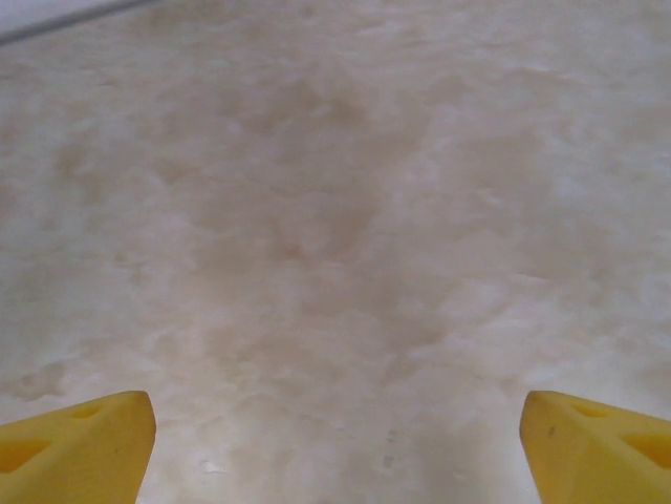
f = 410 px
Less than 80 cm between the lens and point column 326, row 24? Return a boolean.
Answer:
True
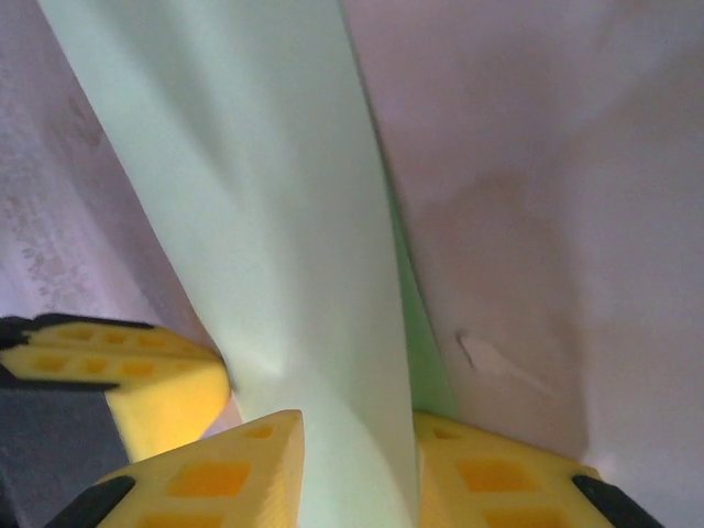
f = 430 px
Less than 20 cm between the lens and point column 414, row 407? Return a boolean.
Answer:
True
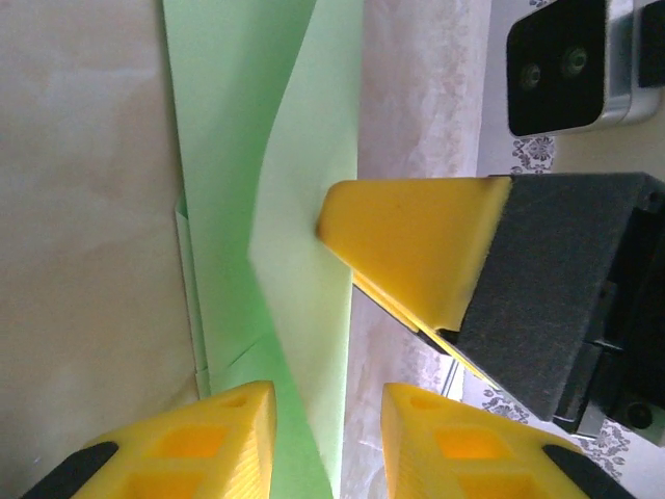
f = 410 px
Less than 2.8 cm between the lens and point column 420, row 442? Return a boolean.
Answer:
False
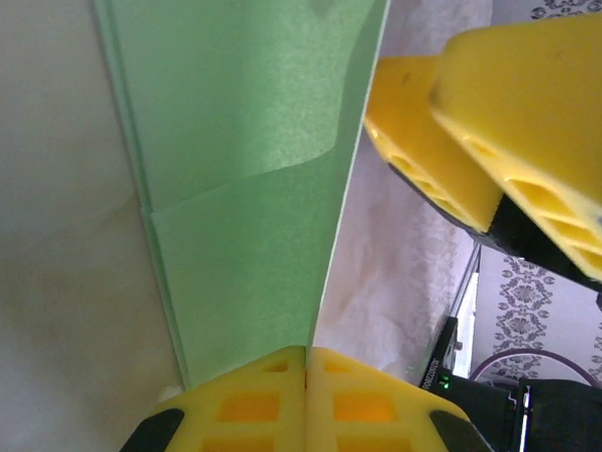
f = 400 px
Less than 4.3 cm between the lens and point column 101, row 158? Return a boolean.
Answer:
False
